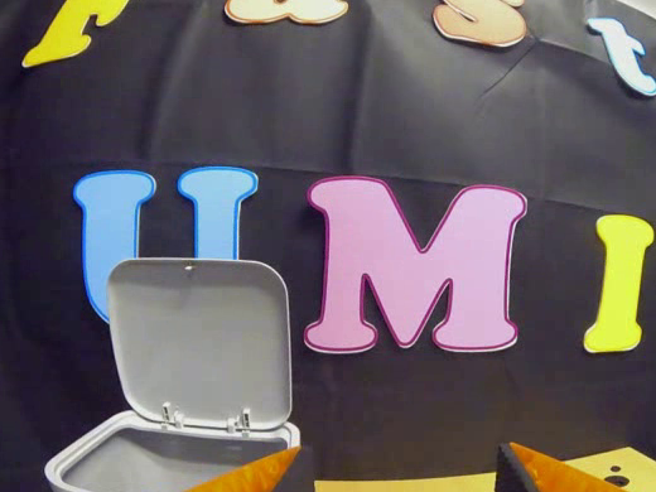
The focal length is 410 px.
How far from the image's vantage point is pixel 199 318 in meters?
0.388

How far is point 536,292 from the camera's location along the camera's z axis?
0.620 meters

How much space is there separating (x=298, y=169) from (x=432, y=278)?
294mm

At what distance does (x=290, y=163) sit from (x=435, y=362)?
44.4cm

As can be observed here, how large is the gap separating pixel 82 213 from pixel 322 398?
1.865 ft

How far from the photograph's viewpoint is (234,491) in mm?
106

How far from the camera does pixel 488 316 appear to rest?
618 millimetres

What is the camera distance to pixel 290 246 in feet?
2.103

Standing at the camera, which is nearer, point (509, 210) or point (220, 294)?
point (220, 294)

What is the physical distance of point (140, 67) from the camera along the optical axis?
2.151 feet

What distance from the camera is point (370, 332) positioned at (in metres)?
0.629

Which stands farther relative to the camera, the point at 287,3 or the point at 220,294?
the point at 287,3

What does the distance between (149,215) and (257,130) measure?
0.786 feet

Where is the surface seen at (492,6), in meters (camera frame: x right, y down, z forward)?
(0.307, -0.586, 0.659)

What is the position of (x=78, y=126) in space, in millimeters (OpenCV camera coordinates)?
(-499, -271, 651)

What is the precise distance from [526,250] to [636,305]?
0.910 ft

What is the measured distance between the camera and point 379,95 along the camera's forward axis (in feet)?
2.138

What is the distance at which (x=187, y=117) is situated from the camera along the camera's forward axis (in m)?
0.649

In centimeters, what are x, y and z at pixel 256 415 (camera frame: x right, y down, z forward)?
(-8.3, 20.0, 39.0)

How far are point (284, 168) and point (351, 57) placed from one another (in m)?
0.262
